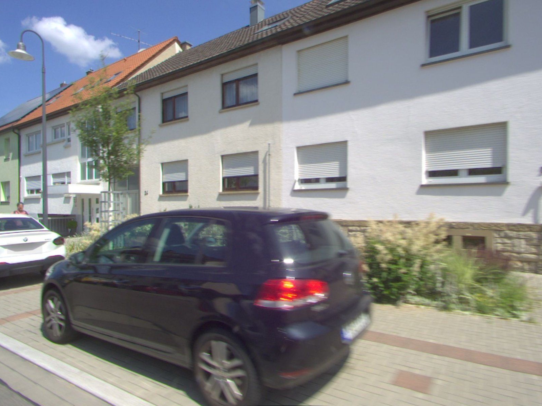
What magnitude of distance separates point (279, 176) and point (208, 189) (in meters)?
3.29

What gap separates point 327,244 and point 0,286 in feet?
22.4

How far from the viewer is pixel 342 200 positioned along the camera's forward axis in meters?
9.57

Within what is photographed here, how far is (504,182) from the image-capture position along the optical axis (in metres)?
7.26

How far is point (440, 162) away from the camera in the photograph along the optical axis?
8.15 metres

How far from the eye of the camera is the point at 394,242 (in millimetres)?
4808

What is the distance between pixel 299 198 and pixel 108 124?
5653 mm

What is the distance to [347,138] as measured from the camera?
31.2ft

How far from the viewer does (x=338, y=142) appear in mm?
9738

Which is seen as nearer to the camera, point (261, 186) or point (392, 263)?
point (392, 263)

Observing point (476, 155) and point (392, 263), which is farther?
point (476, 155)

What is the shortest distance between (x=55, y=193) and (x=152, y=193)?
6215mm

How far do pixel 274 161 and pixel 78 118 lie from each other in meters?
5.82

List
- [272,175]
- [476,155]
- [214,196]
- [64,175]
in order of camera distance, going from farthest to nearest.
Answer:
[64,175], [214,196], [272,175], [476,155]

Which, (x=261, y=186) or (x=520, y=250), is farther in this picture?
(x=261, y=186)

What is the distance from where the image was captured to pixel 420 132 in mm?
8334

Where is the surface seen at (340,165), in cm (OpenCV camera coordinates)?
(206, -107, 975)

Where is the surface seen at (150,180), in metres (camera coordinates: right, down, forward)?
(-5.33, -0.97, 15.02)

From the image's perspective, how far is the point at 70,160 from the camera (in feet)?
63.4

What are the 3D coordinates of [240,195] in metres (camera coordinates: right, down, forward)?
(-1.08, -0.27, 11.87)

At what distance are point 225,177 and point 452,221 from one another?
7731 millimetres

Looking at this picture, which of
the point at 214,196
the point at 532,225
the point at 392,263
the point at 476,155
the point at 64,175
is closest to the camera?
the point at 392,263

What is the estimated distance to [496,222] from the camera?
7.33 m
